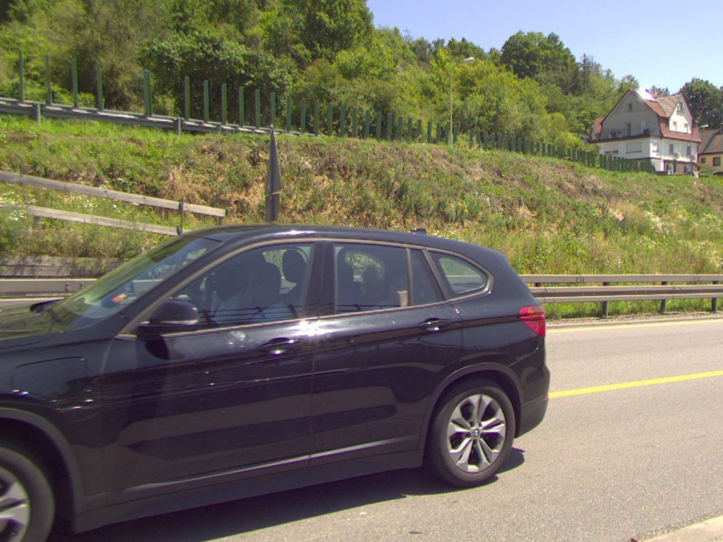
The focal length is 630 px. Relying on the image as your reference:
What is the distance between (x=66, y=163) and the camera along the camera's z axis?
1503 centimetres

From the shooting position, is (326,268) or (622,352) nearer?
(326,268)

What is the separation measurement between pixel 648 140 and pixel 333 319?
82450 mm

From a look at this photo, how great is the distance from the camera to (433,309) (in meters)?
3.79

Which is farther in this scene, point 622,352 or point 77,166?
point 77,166

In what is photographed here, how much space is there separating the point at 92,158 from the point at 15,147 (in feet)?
5.26

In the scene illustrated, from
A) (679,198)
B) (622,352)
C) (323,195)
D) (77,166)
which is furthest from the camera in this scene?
(679,198)

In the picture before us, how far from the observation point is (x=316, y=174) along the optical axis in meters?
18.9

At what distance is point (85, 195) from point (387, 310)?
431 inches

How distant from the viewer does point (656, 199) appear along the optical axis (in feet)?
105

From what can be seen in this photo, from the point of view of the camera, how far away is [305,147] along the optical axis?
19.2 meters

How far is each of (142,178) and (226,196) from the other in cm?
226

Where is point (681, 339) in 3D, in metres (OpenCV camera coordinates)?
(5.18, 1.06, 9.97)

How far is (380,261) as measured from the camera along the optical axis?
3801mm

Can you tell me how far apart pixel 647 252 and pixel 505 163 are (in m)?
8.28

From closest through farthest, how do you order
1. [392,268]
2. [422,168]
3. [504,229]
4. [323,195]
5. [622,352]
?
[392,268]
[622,352]
[323,195]
[504,229]
[422,168]

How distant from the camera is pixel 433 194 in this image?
20.6 m

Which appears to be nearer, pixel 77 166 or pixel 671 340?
pixel 671 340

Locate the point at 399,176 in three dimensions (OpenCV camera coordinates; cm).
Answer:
(121, -286, 1976)

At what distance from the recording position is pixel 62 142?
15.6 metres

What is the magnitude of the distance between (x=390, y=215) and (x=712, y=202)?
2602 cm

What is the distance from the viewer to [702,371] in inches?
294

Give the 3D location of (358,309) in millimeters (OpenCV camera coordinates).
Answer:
(-13, 202, 3482)
